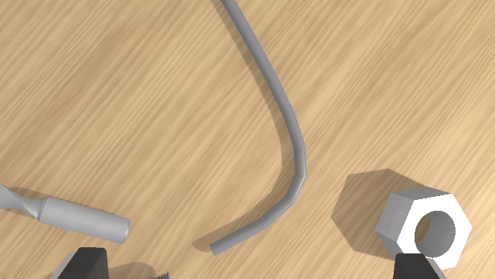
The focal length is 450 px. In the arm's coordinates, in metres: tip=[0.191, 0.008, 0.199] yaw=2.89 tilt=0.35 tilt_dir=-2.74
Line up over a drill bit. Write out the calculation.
Drill bit: at (69, 215)
Where the gripper would land: (191, 195)
Error right in the image ≈ -0.053 m
Error up in the image ≈ -0.003 m
Image right, in the arm's axes = (cos(yaw), sin(yaw)) = (cos(2.89), sin(2.89)) = (-0.969, 0.249)
Image up, in the arm's axes = (-sin(yaw), cos(yaw)) = (-0.249, -0.969)
Move = error right · image right + error up · image up = -0.053 · (-0.969, 0.249) + (-0.003) · (-0.249, -0.969) = (0.052, -0.010) m
Goal = tip + move = (0.191, 0.008) + (0.052, -0.010) = (0.243, -0.002) m
Distance to move = √(0.052² + (-0.010)²) = 0.053 m
Lined up already (within 0.02 m)? 0.053 ≥ 0.02, so no
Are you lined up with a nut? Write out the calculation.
Nut: at (439, 232)
Where the gripper would land: (191, 195)
Error right in the image ≈ 0.132 m
Error up in the image ≈ -0.024 m
Image right, in the arm's axes = (cos(yaw), sin(yaw)) = (cos(2.89), sin(2.89)) = (-0.969, 0.249)
Image up, in the arm's axes = (-sin(yaw), cos(yaw)) = (-0.249, -0.969)
Move = error right · image right + error up · image up = 0.132 · (-0.969, 0.249) + (-0.024) · (-0.249, -0.969) = (-0.122, 0.056) m
Goal = tip + move = (0.191, 0.008) + (-0.122, 0.056) = (0.069, 0.064) m
Distance to move = √((-0.122)² + 0.056²) = 0.134 m
Lined up (within 0.02 m)? 0.134 ≥ 0.02, so no
